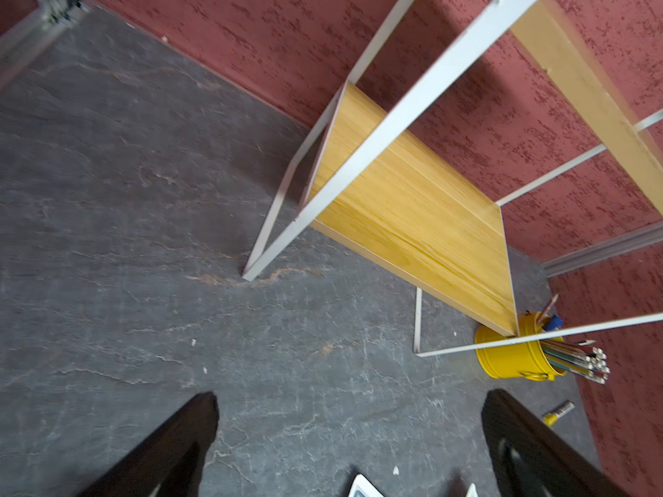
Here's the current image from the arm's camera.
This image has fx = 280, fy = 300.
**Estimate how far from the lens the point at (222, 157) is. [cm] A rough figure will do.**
It's 40 cm away.

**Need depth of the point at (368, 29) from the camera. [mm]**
I'd estimate 393 mm.

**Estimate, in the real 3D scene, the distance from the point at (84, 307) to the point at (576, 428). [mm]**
That's roughly 892 mm.

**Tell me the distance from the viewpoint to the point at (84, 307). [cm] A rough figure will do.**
27 cm, roughly.

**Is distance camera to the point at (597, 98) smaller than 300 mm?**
yes

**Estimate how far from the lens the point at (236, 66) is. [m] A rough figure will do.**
Depth: 0.47 m.

